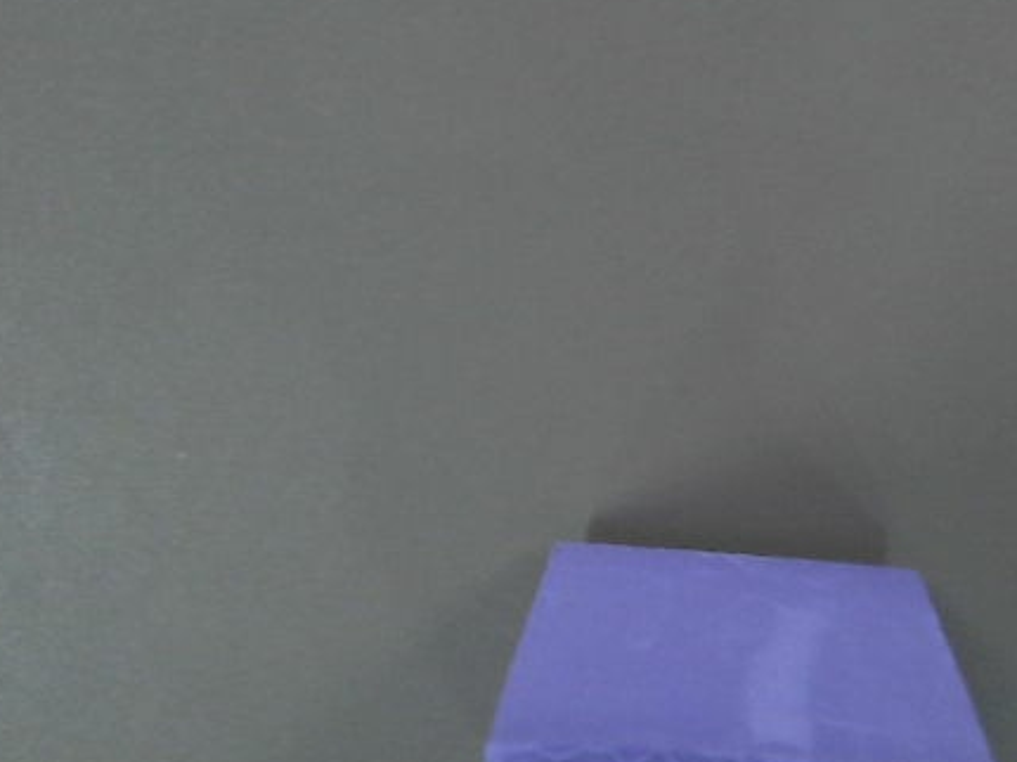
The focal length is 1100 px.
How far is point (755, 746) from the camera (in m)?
0.127
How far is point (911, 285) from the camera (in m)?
0.183
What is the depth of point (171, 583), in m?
0.197
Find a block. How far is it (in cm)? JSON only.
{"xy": [741, 696], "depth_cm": 13.7}
